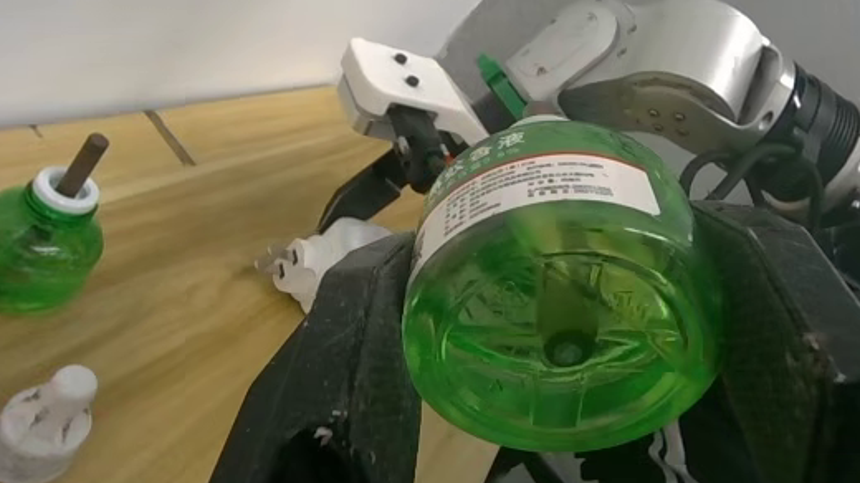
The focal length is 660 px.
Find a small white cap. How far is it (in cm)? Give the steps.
Position in the image: (38, 402)
Endpoints: (10, 400), (76, 452)
Size in pixels = sqrt((76 - 10)^2 + (452 - 400)^2) = 84 px
Real size: about 2.5 cm
Distance = focal length * real size / size in pixels = 660 * 2.5 / 84 = 19.6 cm
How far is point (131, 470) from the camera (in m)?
0.22
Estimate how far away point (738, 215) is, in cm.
8.8
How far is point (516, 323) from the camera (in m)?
0.09
